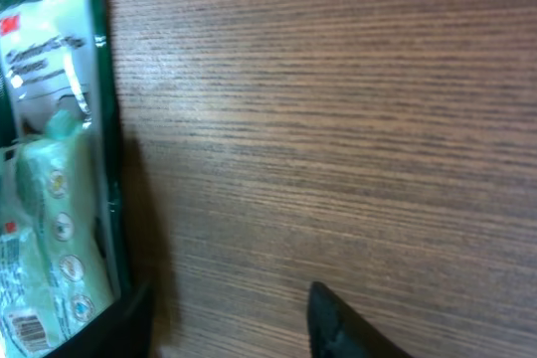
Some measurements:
the pale green packet @ (33, 188) forward distance from tips along the approach axis:
66 mm
L/R of the glossy package @ (22, 86) w.r.t. gripper:
left
range to the barcode @ (27, 324) from gripper tips:
137 mm
jaw tips to the glossy package @ (22, 86) forward along the gripper's axis:
104 mm
sideways and up-down end effector shift to the pale green packet @ (33, 188):
96 mm left and 2 mm up
